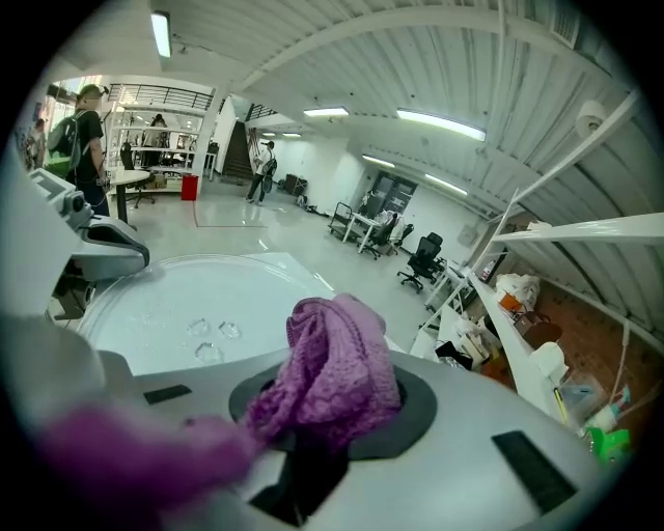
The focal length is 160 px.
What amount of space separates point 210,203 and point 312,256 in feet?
9.112

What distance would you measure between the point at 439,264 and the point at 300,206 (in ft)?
16.070

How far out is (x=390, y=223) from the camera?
3383 millimetres

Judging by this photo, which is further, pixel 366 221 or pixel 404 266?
pixel 404 266

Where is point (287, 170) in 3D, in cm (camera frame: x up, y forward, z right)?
(381.0, 547.2, -189.1)

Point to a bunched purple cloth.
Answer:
[336,368]

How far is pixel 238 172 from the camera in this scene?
4952 mm

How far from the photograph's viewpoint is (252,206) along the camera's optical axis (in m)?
3.637

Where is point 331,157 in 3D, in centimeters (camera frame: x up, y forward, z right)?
(364.5, 456.7, -14.4)

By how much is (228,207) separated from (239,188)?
134.7cm

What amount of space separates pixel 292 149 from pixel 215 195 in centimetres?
345.5

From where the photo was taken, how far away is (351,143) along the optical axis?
4.278 meters

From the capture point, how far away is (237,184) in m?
3.940

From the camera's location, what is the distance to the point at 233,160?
4.764 meters

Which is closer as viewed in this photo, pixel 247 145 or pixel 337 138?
pixel 337 138

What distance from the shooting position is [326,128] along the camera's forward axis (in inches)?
157.69

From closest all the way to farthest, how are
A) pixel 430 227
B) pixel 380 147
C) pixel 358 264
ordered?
1. pixel 358 264
2. pixel 380 147
3. pixel 430 227

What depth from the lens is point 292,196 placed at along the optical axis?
17.239 ft
